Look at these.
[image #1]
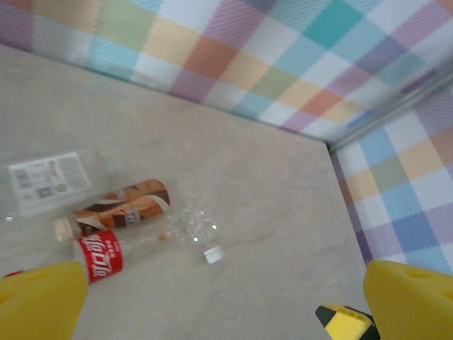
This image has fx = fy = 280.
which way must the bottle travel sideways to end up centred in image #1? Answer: right
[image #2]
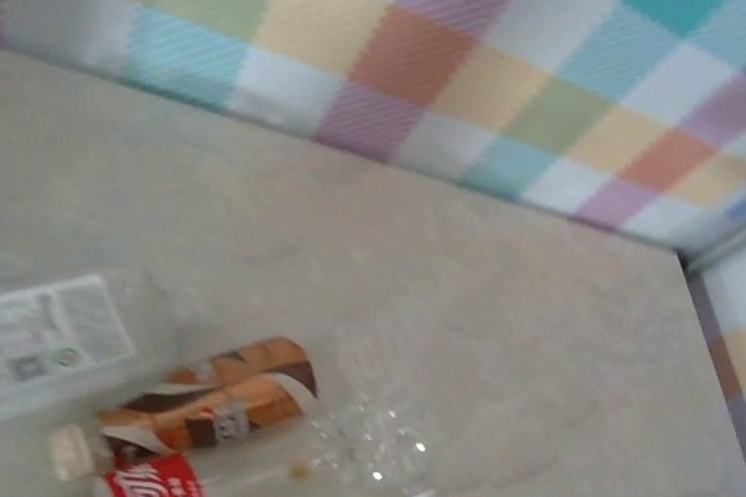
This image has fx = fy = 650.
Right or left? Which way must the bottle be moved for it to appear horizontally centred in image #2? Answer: right
